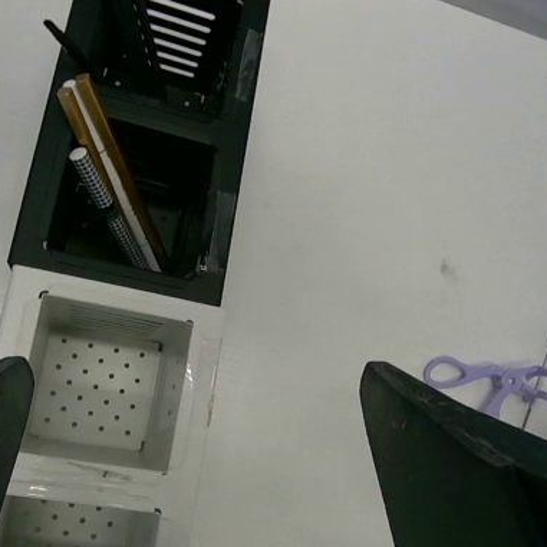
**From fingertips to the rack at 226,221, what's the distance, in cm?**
15.5 centimetres.

